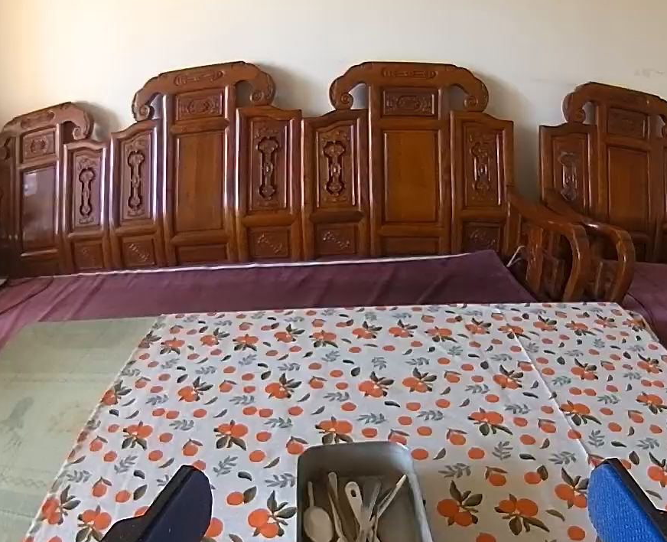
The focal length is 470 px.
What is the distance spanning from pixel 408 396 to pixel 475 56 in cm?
126.7

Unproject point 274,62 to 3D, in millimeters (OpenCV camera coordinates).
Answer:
(-215, -709, 1485)

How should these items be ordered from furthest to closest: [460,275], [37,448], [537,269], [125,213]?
[125,213]
[460,275]
[537,269]
[37,448]

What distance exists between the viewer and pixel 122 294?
134.8 centimetres

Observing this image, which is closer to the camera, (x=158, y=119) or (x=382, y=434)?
(x=382, y=434)

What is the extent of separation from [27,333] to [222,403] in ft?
1.96

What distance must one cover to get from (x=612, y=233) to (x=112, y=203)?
1.58m

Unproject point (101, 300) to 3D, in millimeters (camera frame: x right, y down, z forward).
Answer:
(-714, 68, 1316)

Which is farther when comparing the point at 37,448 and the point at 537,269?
the point at 537,269

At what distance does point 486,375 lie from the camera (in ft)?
2.23

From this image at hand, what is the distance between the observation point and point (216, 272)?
146.4cm

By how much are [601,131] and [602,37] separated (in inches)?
14.76

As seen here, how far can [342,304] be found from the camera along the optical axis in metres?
1.20

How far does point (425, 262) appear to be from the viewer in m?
1.44

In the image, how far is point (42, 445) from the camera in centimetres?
55.9

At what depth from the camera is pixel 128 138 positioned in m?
1.53

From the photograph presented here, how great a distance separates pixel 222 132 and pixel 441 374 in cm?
116.3

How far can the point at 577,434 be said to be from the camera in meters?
0.53

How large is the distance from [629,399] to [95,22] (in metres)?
1.97

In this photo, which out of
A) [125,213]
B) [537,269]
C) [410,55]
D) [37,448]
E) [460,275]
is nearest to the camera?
[37,448]

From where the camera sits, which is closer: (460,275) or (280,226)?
(460,275)

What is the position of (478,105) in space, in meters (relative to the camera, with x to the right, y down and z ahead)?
(0.459, -0.561, 1.443)

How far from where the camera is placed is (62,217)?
1.58 m
